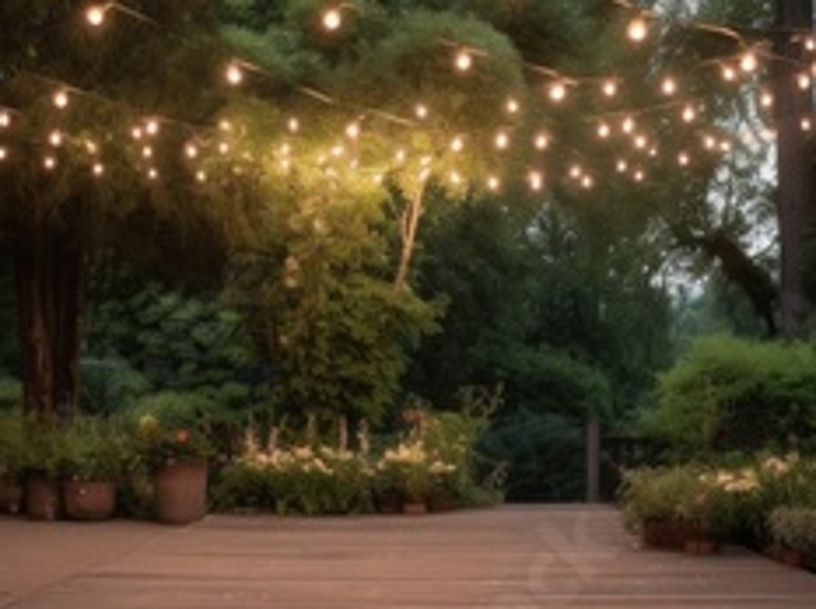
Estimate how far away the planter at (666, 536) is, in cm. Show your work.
Edge pixels: (638, 532), (693, 537)
Actual size ≈ 38.9 cm
Apparent size = sqrt((693 - 638)^2 + (537 - 532)^2) = 55 px
Focal length ≈ 1370 px
Distance from the camera = focal length * actual size / apparent size = 1370 * 38.9 / 55 = 969.0 cm
